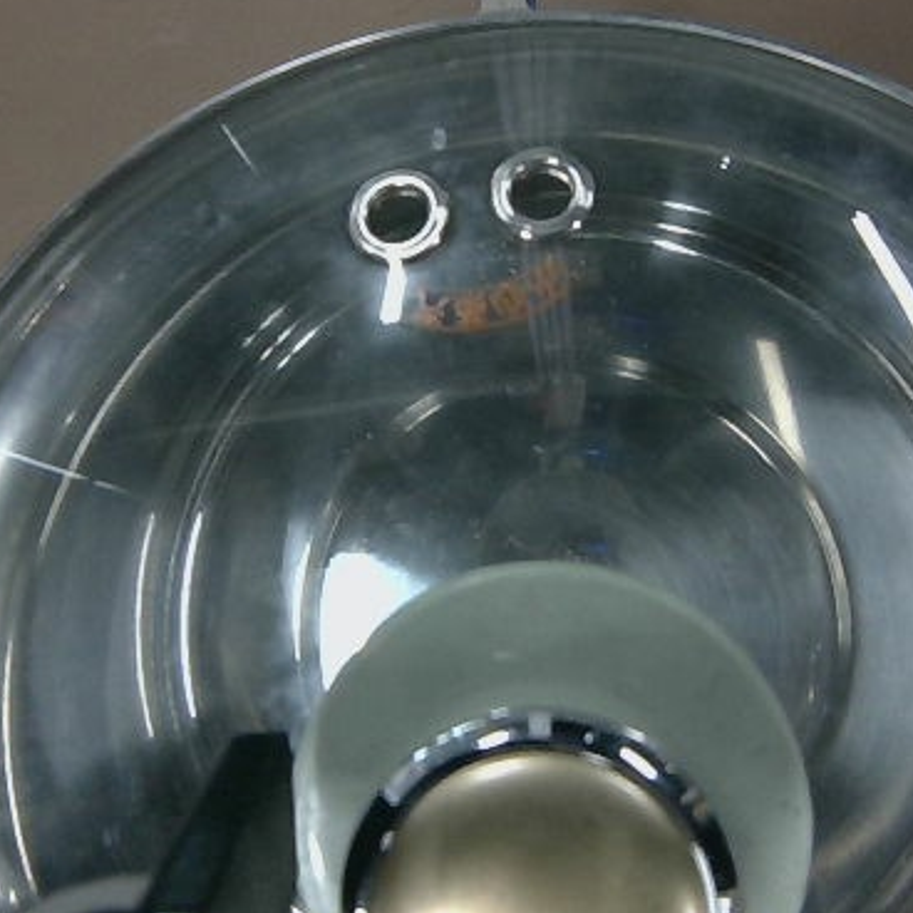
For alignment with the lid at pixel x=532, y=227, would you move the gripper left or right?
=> left
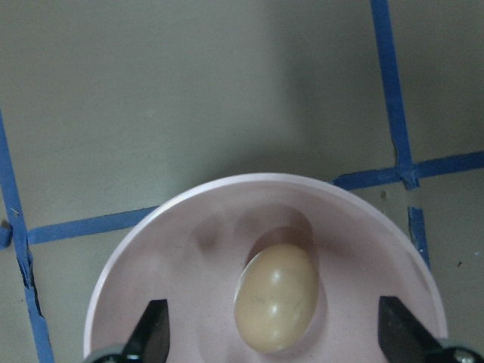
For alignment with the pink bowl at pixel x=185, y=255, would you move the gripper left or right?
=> left
